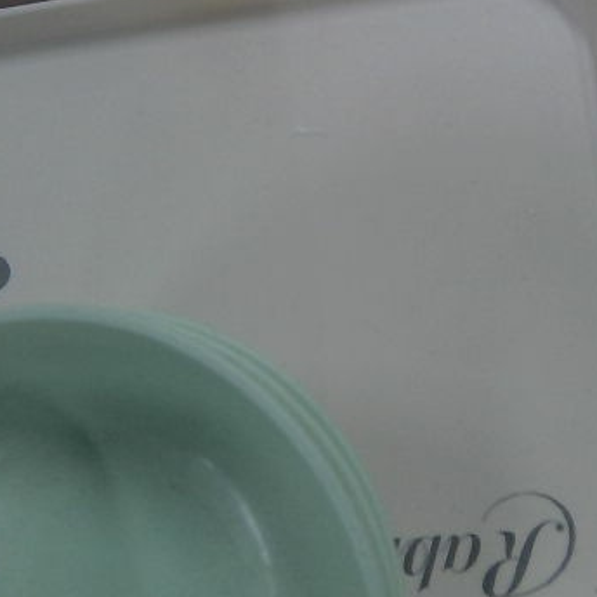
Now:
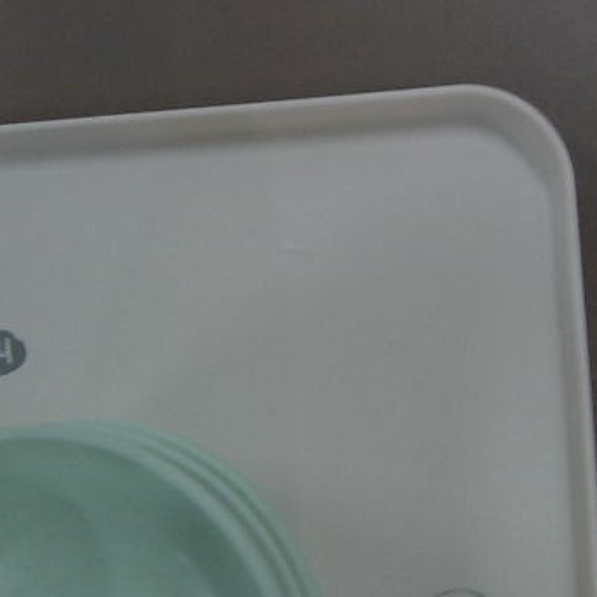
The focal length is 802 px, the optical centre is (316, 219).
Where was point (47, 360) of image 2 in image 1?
[34, 276]
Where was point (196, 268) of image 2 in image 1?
[198, 161]
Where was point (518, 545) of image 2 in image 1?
[583, 439]
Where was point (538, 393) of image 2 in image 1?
[595, 268]
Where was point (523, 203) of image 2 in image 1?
[564, 60]
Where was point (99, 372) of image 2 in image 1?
[95, 285]
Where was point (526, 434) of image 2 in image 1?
[585, 315]
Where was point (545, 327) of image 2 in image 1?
out of view
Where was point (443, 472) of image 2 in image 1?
[493, 365]
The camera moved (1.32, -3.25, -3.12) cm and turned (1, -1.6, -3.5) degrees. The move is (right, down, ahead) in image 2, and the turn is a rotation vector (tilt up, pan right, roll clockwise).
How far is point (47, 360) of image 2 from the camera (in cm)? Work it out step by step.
Same point in image 1: (34, 276)
Lens distortion: small
Corrected for the turn = (34, 276) rotated by (-1, 1.6, 3.5) degrees = (55, 273)
Shift in y = 273 - 360 = -87 px
Pixels from centre = 273 - 219 = 54 px
Depth = (focal length * move down - pixels from centre * move ahead) / shift = (802 * (-3.25) - 54 * (-3.12)) / (-87) = (-2606.5 - (-168.48)) / (-87) = -2438.02 / (-87) = 28.0 cm
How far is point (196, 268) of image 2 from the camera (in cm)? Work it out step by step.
Same point in image 1: (198, 161)
Lens distortion: small
Corrected for the turn = (198, 161) rotated by (-1, 1.6, 3.5) degrees = (224, 169)
Shift in y = 169 - 268 = -99 px
Pixels from centre = 169 - 219 = -50 px
Depth = (focal length * move down - pixels from centre * move ahead) / shift = (802 * (-3.25) - (-50) * (-3.12)) / (-99) = (-2606.5 - 156) / (-99) = -2762.5 / (-99) = 27.9 cm
